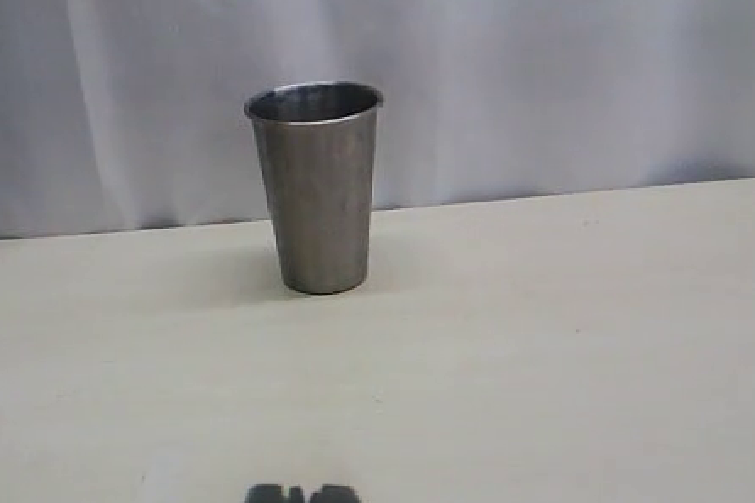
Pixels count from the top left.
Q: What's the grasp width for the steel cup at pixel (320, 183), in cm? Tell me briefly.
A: The steel cup at pixel (320, 183) is roughly 7.1 centimetres across.
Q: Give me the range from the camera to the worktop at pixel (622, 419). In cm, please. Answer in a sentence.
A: Measured from the camera, the worktop at pixel (622, 419) is 43.1 centimetres away.
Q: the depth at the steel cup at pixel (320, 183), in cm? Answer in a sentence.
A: From where the picture was taken, the steel cup at pixel (320, 183) is about 52.6 centimetres away.
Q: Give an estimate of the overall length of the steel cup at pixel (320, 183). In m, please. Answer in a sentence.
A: The object referred to as the steel cup at pixel (320, 183) is roughly 0.143 metres long.
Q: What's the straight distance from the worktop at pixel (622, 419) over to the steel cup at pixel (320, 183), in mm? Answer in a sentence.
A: A string stretched from the worktop at pixel (622, 419) to the steel cup at pixel (320, 183) would measure 231 millimetres.
